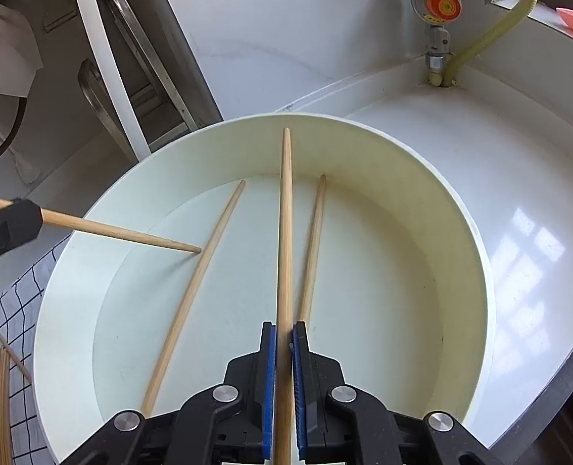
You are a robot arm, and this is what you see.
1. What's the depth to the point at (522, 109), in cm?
27.1
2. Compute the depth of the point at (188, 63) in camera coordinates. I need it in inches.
9.6
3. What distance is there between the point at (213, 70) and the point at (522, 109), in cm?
34.5
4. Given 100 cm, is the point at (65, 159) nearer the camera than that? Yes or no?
yes
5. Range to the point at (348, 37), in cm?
28.7
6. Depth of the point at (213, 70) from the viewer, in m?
0.248
